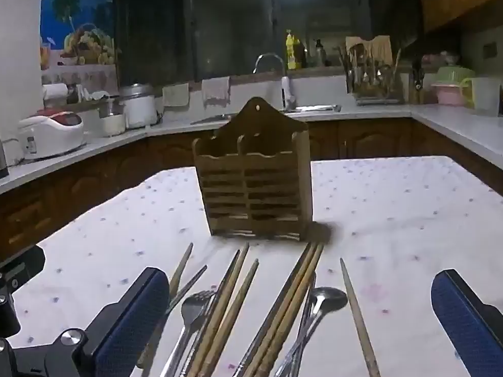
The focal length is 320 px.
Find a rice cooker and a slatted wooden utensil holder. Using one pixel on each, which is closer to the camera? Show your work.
Rice cooker: pixel (55, 131), depth ≈ 105.1 cm
Slatted wooden utensil holder: pixel (254, 171), depth ≈ 39.5 cm
Depths: 39.5 < 105.1
Answer: slatted wooden utensil holder
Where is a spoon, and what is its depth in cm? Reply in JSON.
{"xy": [327, 300], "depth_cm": 27.9}
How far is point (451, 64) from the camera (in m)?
1.789
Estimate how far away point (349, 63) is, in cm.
171.9
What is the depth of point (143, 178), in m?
1.609
